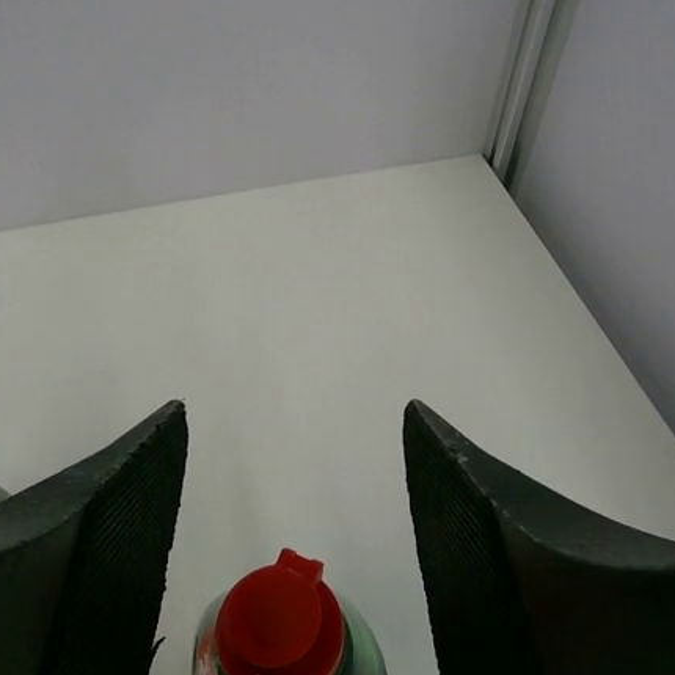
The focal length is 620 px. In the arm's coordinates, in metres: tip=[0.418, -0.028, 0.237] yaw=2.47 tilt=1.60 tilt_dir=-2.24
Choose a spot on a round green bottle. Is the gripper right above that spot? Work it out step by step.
Round green bottle: at (286, 639)
Spot straight below the gripper: (311, 657)
Offset right in the picture: about -0.002 m
Offset up in the picture: about -0.046 m (measured in the arm's xy plane; from this camera angle, the point appears above the landing spot)
Picture right, in the arm's axes = (cos(yaw), sin(yaw)) = (cos(2.47), sin(2.47)) = (-0.783, 0.622)
Picture up, in the arm's axes = (-sin(yaw), cos(yaw)) = (-0.622, -0.783)
Move = offset right * picture right + offset up * picture up = -0.002 * (-0.783, 0.622) + (-0.046) * (-0.622, -0.783) = (0.030, 0.035) m
Target = tip + move = (0.418, -0.028) + (0.030, 0.035) = (0.448, 0.007) m
Distance to move = sqrt(0.030^2 + 0.035^2) = 0.046 m
Lined up (within 0.02 m)? 0.046 >= 0.02, so no
